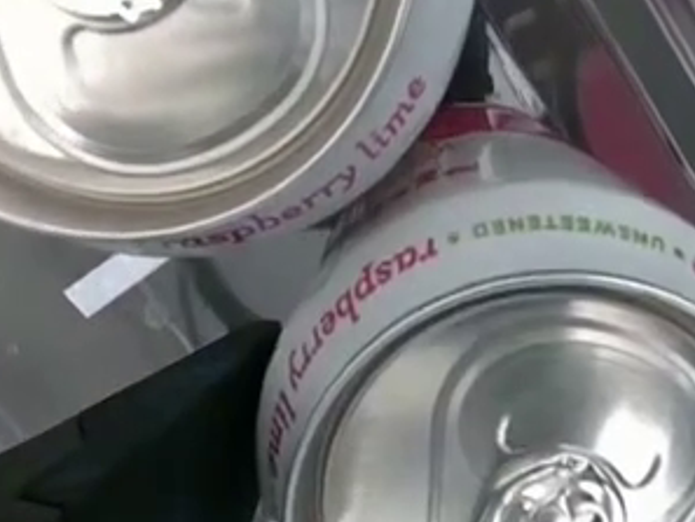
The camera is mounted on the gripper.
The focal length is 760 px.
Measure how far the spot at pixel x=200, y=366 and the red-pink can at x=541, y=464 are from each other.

4.1 centimetres

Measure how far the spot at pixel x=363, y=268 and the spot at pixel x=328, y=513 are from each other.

2.8 centimetres

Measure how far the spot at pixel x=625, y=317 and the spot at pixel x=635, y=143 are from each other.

12.0 centimetres

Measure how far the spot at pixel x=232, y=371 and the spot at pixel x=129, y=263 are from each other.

12.5 centimetres

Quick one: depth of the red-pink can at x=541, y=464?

8.8 centimetres

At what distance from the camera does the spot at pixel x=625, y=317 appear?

8.1 centimetres

